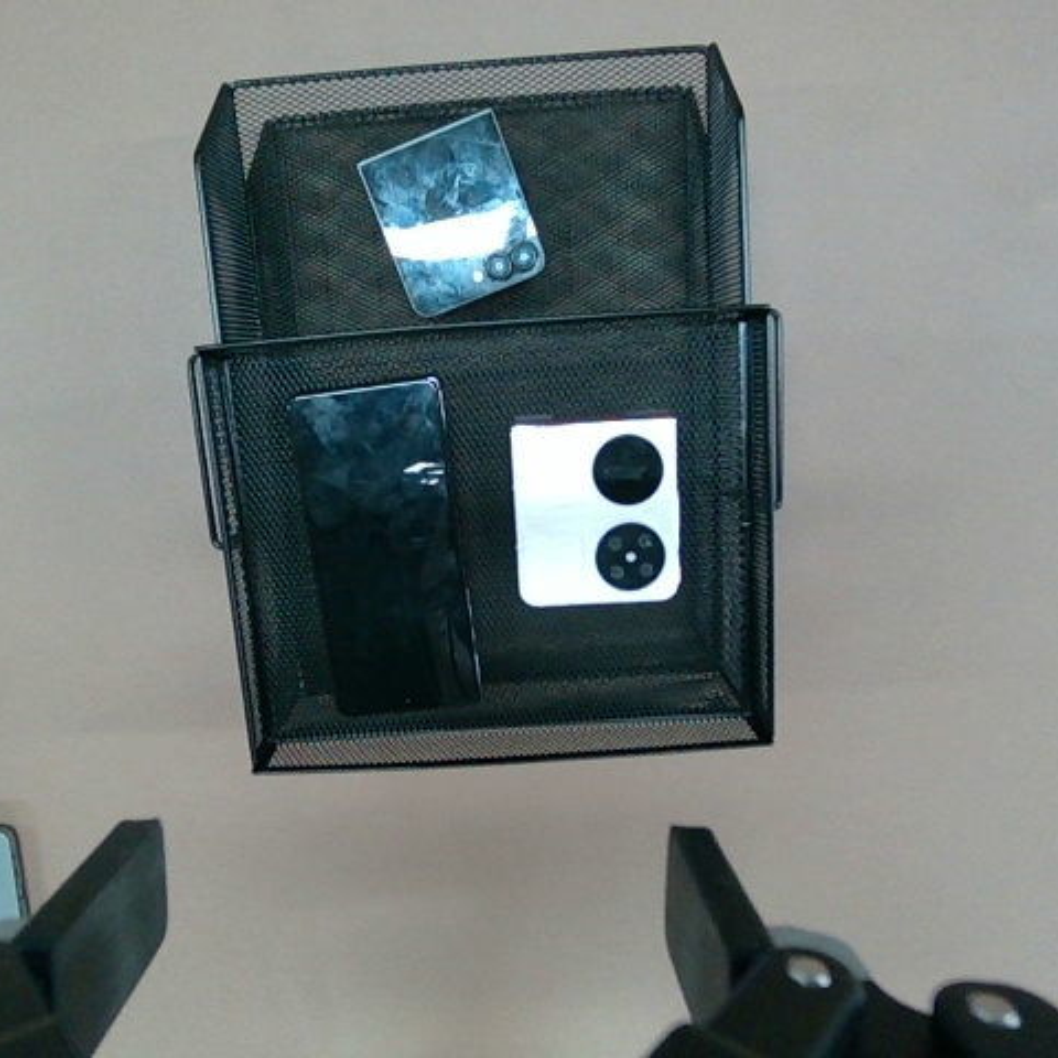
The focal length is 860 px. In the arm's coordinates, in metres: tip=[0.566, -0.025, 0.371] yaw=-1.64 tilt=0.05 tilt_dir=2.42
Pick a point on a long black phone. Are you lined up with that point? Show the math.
Long black phone: pixel (369, 446)
Going straight down, the gripper lands at: (466, 580)
Offset right in the picture ≈ -0.042 m
Offset up in the picture ≈ 0.063 m
Picture right, in the arm's axes = (cos(yaw), sin(yaw)) = (cos(-1.64), sin(-1.64)) = (-0.069, -0.998)
Picture up, in the arm's axes = (-sin(yaw), cos(yaw)) = (0.998, -0.069)
Move = offset right · picture right + offset up · picture up = -0.042 · (-0.069, -0.998) + 0.063 · (0.998, -0.069) = (0.066, 0.038) m
New position = tip + move = (0.566, -0.025) + (0.066, 0.038) = (0.632, 0.013) m
Distance to move = √(0.066² + 0.038²) = 0.076 m
Lined up (within 0.02 m)? 0.076 ≥ 0.02, so no
